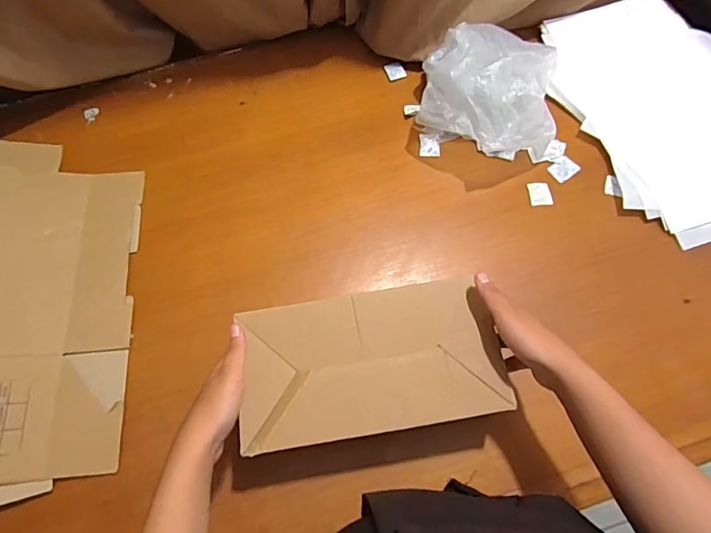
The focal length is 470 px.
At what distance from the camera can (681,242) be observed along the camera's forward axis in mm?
651

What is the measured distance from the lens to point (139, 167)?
0.668 meters

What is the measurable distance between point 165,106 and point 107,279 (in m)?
0.295

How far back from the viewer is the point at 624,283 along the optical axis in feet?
2.084

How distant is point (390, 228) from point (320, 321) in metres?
0.211

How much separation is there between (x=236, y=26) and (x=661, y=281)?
0.700m

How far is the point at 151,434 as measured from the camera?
55.0 centimetres

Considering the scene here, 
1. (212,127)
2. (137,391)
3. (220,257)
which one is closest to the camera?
(137,391)

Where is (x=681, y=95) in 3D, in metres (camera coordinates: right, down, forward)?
(0.559, -0.300, 0.829)

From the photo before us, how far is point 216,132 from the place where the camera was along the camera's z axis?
2.268 feet

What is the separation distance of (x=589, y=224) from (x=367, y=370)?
385 mm

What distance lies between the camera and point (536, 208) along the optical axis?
67.5cm

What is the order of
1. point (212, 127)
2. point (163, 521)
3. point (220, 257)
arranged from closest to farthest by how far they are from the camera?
point (163, 521) < point (220, 257) < point (212, 127)

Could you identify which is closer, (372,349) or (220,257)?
(372,349)

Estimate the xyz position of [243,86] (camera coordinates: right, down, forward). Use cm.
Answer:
(-18.6, -29.7, 73.0)

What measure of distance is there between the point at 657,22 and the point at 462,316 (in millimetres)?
691

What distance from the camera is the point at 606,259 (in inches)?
25.39

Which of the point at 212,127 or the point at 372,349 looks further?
the point at 212,127

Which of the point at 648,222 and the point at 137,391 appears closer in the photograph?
the point at 137,391

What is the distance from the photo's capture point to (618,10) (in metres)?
0.842

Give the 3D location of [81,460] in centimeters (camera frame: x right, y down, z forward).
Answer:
(-30.9, 21.7, 52.7)

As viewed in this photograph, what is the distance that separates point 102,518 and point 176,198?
39.5cm

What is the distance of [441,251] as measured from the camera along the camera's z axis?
25.50 inches
